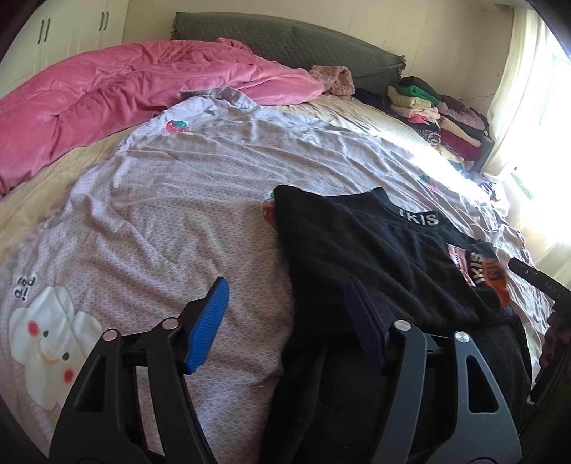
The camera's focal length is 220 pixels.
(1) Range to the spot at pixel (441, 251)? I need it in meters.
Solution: 0.221 meters.
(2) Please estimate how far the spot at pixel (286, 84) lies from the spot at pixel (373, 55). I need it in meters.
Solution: 1.442 meters.
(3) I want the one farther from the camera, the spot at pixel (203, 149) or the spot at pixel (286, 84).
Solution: The spot at pixel (286, 84).
